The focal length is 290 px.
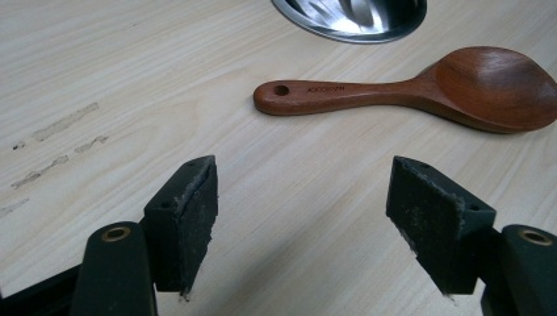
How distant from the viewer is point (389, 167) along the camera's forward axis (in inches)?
6.90

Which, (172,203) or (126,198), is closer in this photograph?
(172,203)

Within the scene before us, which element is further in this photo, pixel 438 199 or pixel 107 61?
pixel 107 61

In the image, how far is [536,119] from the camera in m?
0.190

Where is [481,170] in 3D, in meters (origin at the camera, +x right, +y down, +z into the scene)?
(0.129, 0.008, 0.180)

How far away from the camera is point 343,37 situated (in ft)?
0.747

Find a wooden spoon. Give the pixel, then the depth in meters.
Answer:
(419, 92), 0.188 meters

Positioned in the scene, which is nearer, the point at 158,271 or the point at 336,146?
the point at 158,271

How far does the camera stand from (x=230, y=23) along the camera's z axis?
228mm

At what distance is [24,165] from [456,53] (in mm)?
290

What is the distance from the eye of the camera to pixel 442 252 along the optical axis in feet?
0.246

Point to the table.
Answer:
(130, 79)

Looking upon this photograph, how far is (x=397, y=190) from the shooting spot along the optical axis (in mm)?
95

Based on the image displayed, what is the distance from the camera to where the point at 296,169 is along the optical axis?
170mm

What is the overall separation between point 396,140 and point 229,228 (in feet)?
0.390

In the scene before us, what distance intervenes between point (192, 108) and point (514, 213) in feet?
0.677

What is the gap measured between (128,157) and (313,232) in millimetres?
114

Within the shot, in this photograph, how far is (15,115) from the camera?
0.171 m

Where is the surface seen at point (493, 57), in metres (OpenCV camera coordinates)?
(0.161, -0.076, 0.212)
